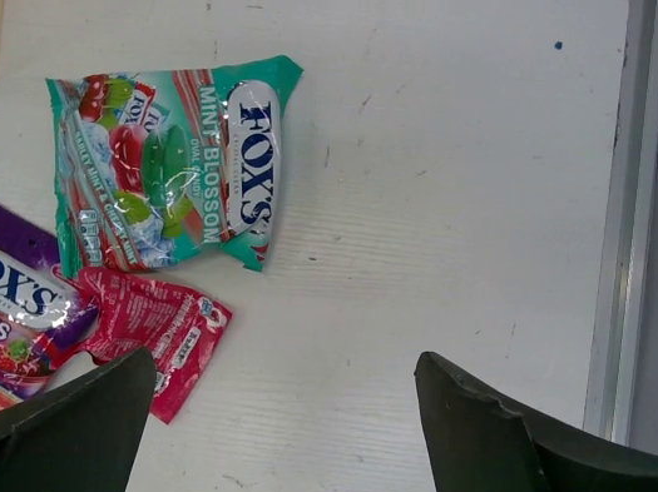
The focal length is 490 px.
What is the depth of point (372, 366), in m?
0.33
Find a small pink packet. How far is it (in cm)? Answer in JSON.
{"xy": [169, 318], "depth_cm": 32.6}
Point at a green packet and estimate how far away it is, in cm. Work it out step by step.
Location: (169, 162)
Endpoints: (56, 176), (280, 162)
Apparent size = √((280 − 56)² + (176 − 162)²) = 224 px
Actual size ≈ 14.7 cm
Depth = focal length × actual size ÷ apparent size = 490 × 14.7 ÷ 224 = 32.2 cm
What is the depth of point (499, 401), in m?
0.10
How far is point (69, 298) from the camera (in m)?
0.33
